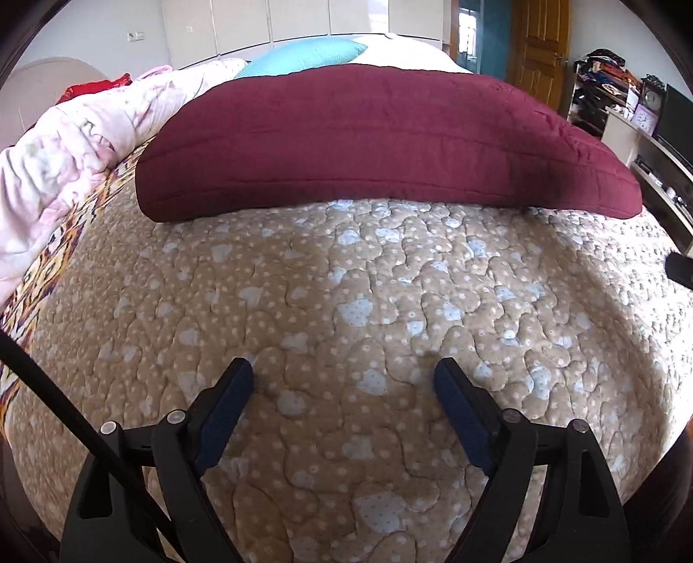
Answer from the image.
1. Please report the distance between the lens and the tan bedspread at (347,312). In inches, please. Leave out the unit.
5.7
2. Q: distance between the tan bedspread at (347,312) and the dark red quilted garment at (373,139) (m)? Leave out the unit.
0.115
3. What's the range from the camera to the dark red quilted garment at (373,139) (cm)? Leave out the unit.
15.8
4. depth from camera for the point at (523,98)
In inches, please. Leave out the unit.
9.8
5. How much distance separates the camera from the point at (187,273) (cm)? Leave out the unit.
17.2
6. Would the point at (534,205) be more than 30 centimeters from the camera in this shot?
No.
